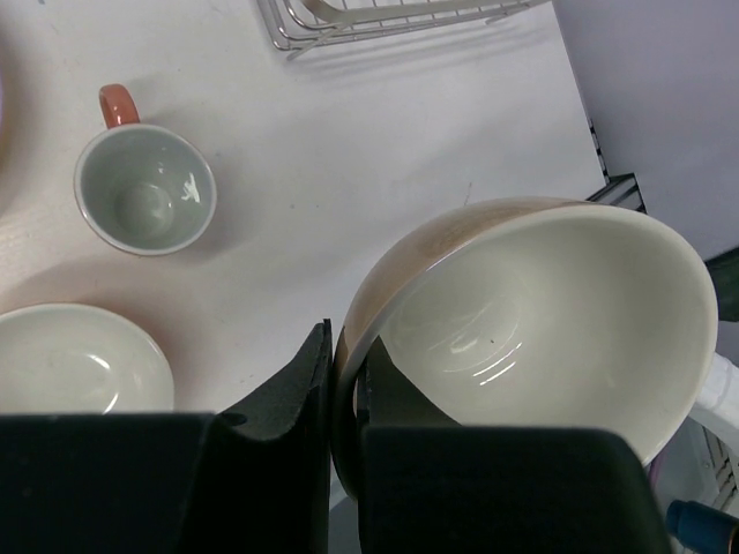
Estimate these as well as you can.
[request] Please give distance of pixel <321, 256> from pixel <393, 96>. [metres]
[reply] I get 0.16 m.
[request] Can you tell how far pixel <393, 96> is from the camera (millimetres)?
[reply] 411 mm or so.
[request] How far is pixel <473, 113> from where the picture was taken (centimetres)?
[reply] Depth: 46 cm.
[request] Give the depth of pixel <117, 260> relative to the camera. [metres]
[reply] Depth: 0.30 m.
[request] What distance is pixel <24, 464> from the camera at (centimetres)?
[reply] About 3 cm.
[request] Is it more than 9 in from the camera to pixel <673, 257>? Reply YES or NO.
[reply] NO
